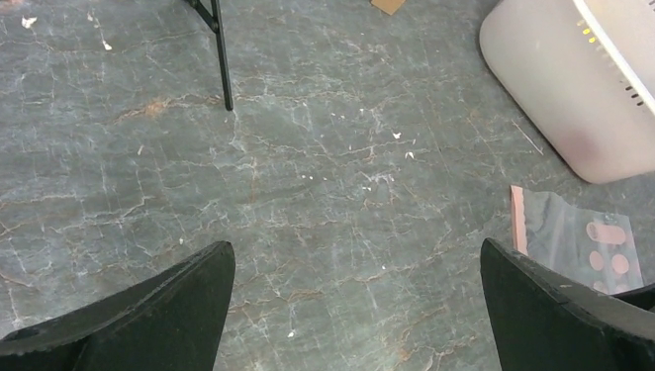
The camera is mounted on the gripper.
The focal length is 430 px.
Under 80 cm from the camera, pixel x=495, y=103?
yes

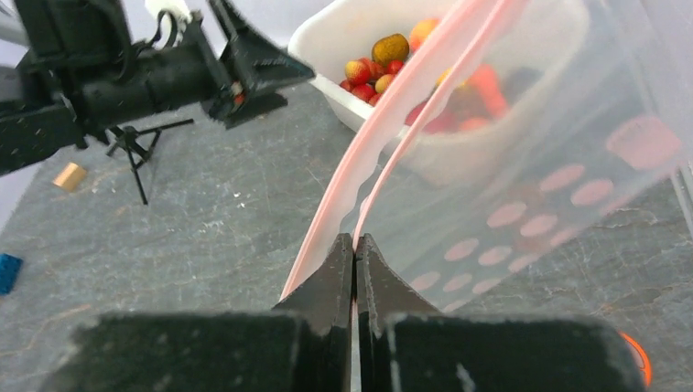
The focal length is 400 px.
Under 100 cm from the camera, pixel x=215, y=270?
yes

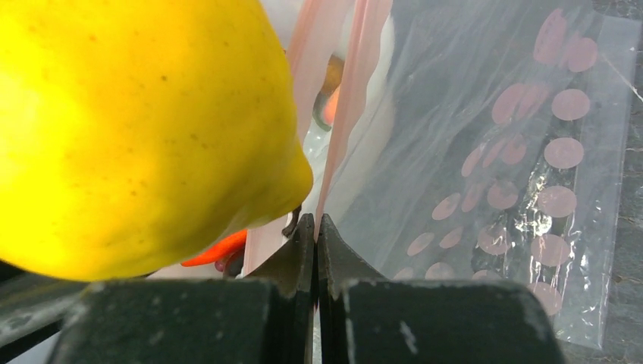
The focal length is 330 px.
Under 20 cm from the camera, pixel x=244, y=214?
yes

